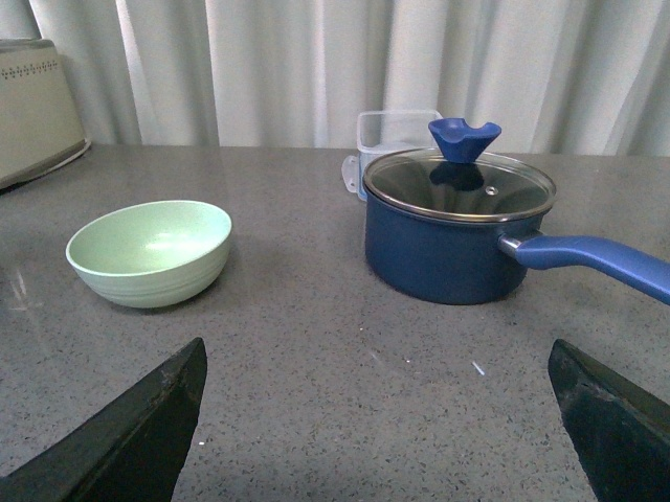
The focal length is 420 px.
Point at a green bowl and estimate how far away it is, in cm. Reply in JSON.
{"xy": [148, 255], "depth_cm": 41.7}
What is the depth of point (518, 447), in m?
0.249
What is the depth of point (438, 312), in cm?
36.1
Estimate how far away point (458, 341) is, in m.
0.330
